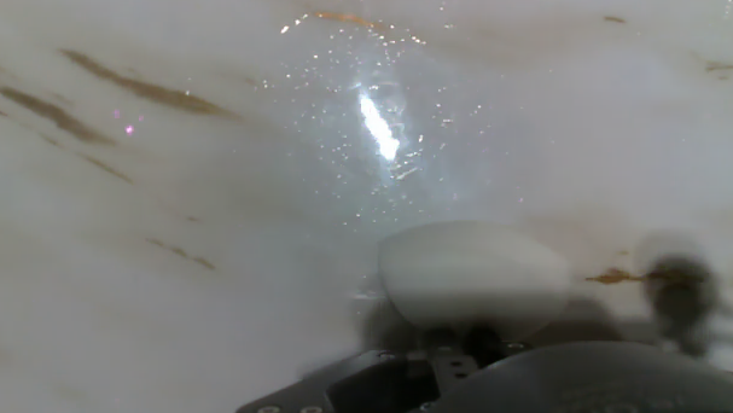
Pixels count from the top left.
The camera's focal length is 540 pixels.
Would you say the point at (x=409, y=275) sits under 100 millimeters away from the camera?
no
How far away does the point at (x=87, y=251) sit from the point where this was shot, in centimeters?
22.2 centimeters
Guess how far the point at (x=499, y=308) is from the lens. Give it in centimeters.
20.3 centimeters
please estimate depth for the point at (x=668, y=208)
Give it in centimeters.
21.6 centimeters
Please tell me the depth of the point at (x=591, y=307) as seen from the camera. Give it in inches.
8.4 inches
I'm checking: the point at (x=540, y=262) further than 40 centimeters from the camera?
no
